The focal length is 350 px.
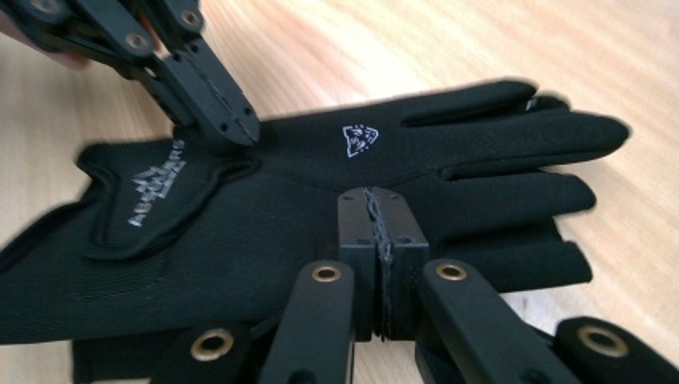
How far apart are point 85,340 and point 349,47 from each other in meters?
0.190

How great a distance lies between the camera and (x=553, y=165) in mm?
162

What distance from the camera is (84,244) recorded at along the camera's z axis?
127mm

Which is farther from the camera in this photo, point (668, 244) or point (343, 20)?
point (343, 20)

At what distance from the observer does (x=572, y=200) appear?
135 millimetres

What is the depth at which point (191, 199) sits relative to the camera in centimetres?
14.5

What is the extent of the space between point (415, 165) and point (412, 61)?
84 mm

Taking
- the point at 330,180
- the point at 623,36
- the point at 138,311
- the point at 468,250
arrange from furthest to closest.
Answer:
the point at 623,36
the point at 330,180
the point at 468,250
the point at 138,311

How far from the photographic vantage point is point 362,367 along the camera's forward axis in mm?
122

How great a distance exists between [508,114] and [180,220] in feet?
0.513

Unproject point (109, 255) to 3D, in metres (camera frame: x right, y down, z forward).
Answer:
(-0.080, 0.022, 0.120)

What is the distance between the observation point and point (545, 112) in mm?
164

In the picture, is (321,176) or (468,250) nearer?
(468,250)

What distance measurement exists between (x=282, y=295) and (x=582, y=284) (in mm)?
113

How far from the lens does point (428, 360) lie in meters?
0.069

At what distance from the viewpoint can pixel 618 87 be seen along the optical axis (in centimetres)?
19.0

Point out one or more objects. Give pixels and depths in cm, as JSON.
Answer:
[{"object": "glove", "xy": [265, 232], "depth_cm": 13.2}]

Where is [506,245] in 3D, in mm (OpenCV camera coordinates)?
(63, 20, 131)
